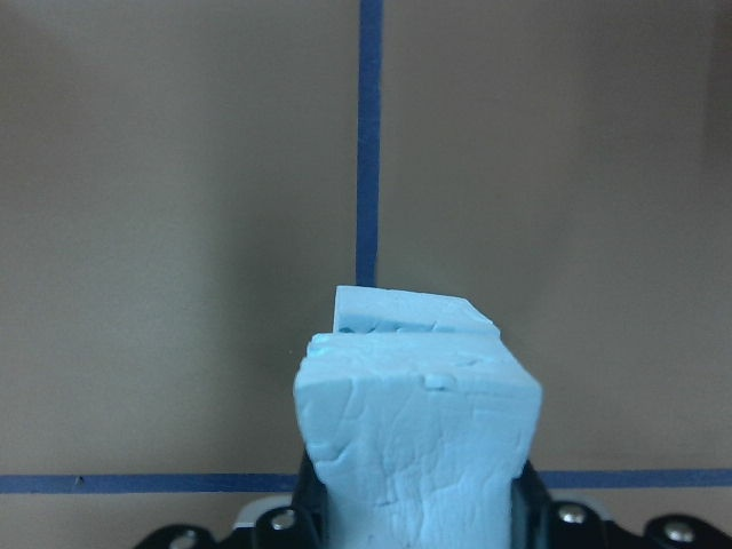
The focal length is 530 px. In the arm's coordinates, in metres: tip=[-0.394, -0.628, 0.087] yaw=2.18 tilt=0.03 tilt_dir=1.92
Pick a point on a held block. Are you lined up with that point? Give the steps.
Held block: at (418, 439)
Going straight down, the gripper lands at: (410, 466)
Error right in the picture ≈ 0.001 m
Error up in the picture ≈ 0.015 m
Picture right, in the arm's axes = (cos(yaw), sin(yaw)) = (cos(2.18), sin(2.18)) = (-0.572, 0.820)
Picture up, in the arm's axes = (-sin(yaw), cos(yaw)) = (-0.820, -0.572)
Move = error right × picture right + error up × picture up = 0.001 × (-0.572, 0.820) + 0.015 × (-0.820, -0.572) = (-0.013, -0.008) m
New position = tip + move = (-0.394, -0.628) + (-0.013, -0.008) = (-0.407, -0.636) m
Length of the move = √((-0.013)² + (-0.008)²) = 0.015 m
Lined up (within 0.02 m)? 0.015 < 0.02, so yes
